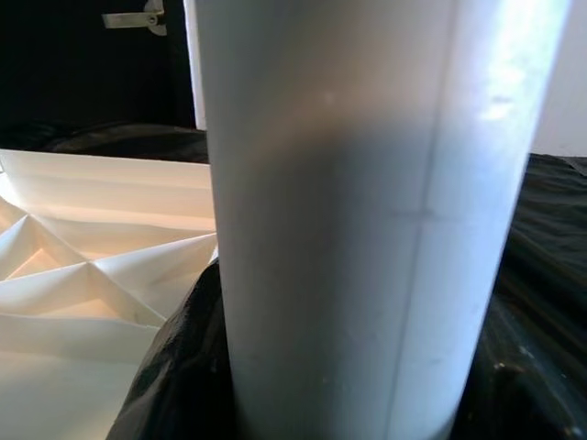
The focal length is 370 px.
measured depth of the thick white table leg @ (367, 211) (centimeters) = 5
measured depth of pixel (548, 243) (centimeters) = 38
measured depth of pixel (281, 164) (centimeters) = 5
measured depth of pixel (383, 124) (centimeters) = 5
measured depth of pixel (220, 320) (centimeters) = 6
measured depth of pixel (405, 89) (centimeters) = 5
